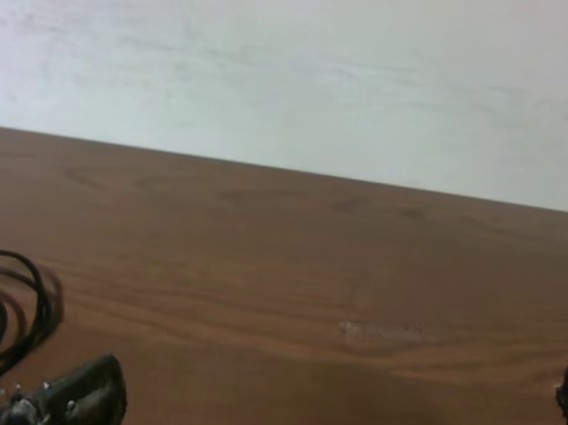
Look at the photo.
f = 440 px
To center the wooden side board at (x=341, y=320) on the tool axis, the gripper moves 0.003 m to the right and 0.143 m down.
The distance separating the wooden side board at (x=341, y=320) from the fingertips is 0.274 m.
